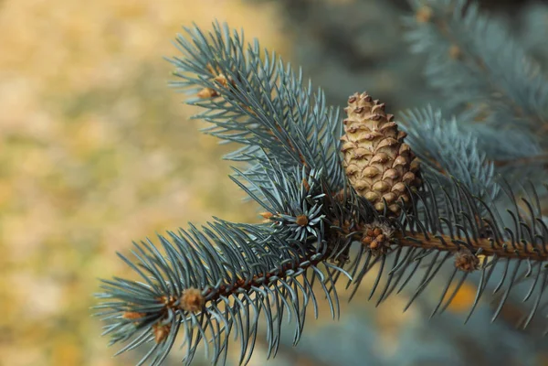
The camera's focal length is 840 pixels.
How wide is the pine cone at <377, 155> from the gripper's point of view?
34 millimetres

I'd like the real length of the pine cone at <377, 155>, please.
65 millimetres

I'd like to know the width of the small brown bud at <377, 237>.
16 millimetres

